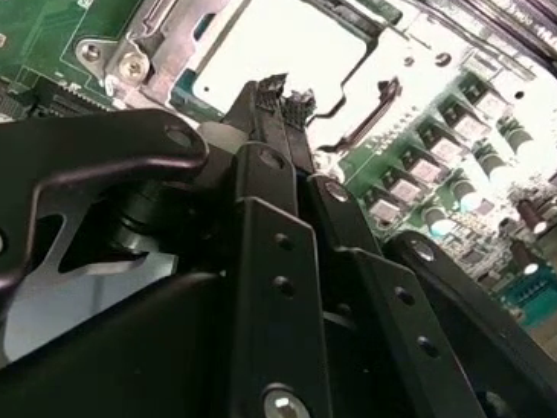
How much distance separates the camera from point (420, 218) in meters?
0.24

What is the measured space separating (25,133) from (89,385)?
44 millimetres

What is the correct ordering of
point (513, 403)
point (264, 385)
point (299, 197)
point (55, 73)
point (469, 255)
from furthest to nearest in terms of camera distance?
point (469, 255), point (55, 73), point (299, 197), point (513, 403), point (264, 385)

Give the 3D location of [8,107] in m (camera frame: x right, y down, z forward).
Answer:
(-0.078, -0.029, 0.165)

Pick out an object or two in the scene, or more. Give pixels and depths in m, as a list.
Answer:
- cpu cover (176, 17): 0.166 m

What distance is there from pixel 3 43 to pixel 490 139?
6.45 inches

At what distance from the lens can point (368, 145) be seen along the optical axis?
0.21 metres

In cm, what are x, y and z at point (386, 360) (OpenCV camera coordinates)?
(1.5, 2.1, 8.7)

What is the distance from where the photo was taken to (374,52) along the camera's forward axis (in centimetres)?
17.8

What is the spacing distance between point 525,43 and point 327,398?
155mm

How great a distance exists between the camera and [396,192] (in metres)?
0.22

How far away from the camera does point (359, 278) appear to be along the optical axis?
102 millimetres

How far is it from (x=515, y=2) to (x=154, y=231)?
13.2cm

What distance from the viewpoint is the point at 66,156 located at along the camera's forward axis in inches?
3.60

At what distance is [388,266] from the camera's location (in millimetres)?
106

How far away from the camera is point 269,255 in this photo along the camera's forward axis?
92 millimetres

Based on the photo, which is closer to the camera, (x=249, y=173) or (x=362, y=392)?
(x=362, y=392)

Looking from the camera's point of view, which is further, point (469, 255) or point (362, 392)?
point (469, 255)
